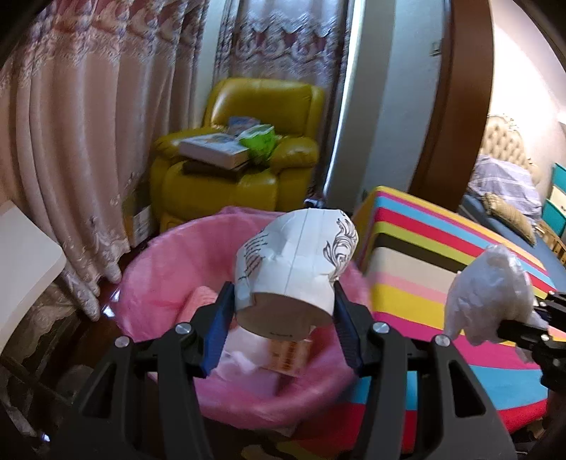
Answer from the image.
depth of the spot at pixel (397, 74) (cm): 95
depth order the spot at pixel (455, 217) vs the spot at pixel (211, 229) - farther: spot at pixel (455, 217)
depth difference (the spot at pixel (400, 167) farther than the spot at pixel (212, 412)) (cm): 81
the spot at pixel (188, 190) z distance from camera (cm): 96
